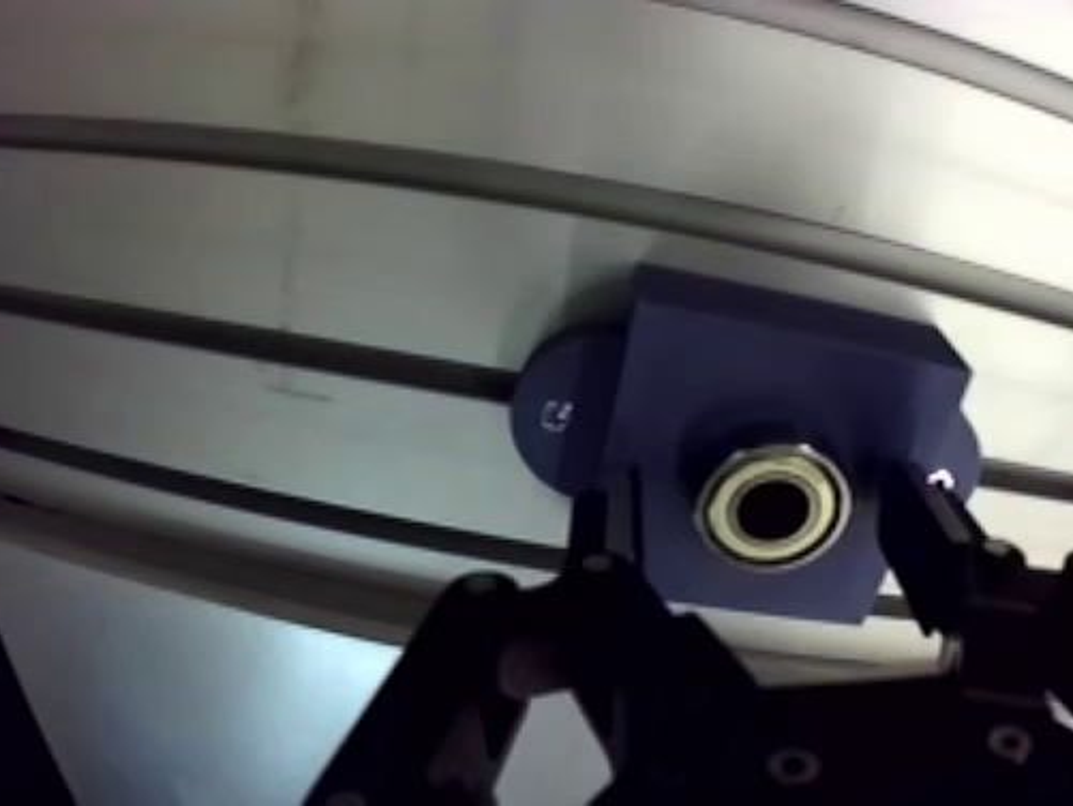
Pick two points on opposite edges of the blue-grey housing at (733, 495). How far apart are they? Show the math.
True size ≈ 7.6 cm
Edge pixels: (710, 605), (776, 293)
Size in the image = √((776 - 710)² + (605 - 293)²) = 319 px
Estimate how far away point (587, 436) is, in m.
0.19
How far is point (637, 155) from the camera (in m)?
0.17
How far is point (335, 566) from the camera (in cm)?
22.8
